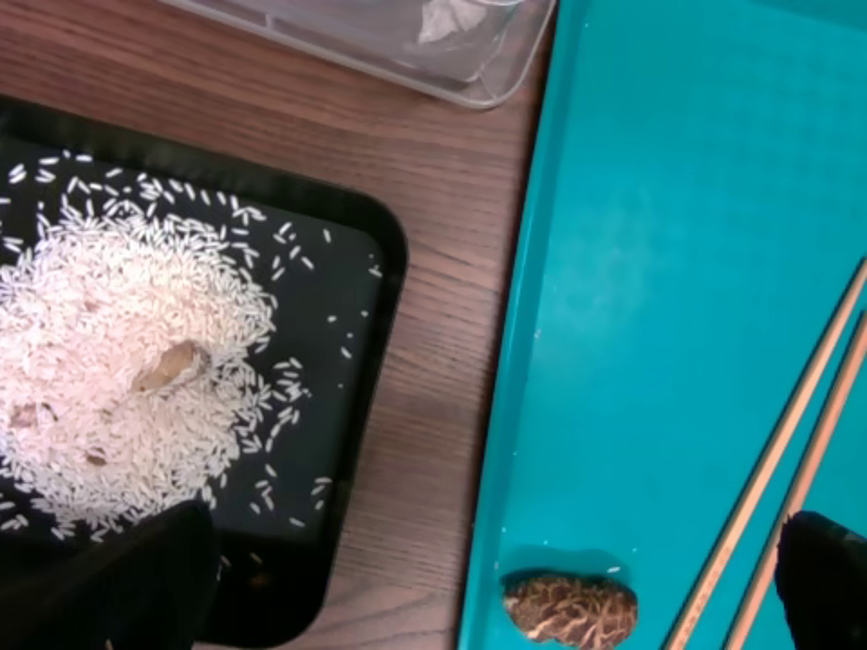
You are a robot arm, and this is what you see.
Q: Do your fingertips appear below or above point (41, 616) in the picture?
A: In the picture, the fingertips are above point (41, 616).
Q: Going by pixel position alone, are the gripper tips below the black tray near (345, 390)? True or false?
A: True.
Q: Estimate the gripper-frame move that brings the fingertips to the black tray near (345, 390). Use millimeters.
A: Move the gripper 70 mm to the left, 73 mm down and 158 mm forward.
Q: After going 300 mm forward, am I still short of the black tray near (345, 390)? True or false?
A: false
